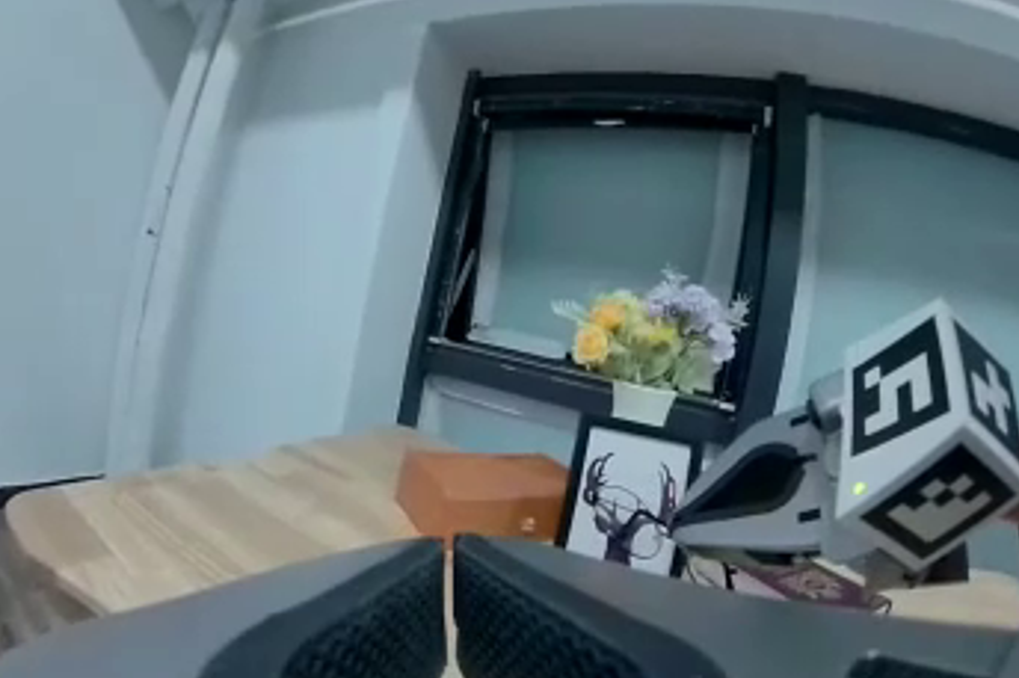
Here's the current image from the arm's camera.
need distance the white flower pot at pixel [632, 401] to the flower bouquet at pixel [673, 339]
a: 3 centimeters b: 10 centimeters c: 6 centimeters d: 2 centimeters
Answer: b: 10 centimeters
